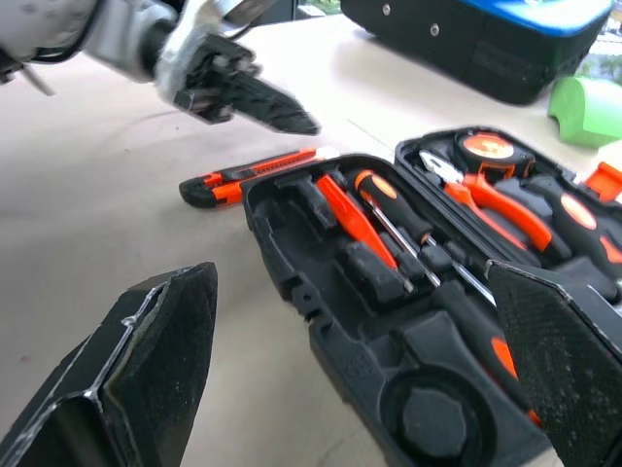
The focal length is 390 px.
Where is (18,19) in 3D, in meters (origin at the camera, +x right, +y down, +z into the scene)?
(-0.168, -0.127, 0.223)

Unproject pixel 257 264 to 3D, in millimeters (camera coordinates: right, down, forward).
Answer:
(-34, 21, 274)

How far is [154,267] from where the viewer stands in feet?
0.886

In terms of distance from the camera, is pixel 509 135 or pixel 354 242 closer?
pixel 354 242

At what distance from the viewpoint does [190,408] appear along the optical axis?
78 mm

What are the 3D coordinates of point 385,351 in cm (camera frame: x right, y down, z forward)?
(4.5, 6.6, 21.6)

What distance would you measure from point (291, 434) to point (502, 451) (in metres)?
0.102

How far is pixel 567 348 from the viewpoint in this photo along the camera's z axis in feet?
0.228

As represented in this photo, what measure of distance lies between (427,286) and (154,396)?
212 millimetres

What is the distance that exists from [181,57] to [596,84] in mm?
441

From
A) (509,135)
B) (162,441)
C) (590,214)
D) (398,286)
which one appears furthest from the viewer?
(509,135)

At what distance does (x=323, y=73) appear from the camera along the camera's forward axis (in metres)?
0.510

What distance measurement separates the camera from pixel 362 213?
0.286m

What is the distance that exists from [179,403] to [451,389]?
0.171 m

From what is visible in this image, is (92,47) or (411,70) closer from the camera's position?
(92,47)

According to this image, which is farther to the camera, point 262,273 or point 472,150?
point 472,150

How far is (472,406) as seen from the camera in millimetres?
195

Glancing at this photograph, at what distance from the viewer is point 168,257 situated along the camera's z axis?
27.7cm

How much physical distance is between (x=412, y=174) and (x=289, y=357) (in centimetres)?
18.2

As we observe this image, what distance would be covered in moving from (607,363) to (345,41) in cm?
62.5

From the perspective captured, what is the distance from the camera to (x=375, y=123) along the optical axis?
42.3 cm

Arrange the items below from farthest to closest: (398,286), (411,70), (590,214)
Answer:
(411,70) > (590,214) > (398,286)

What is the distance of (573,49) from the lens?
0.444 meters
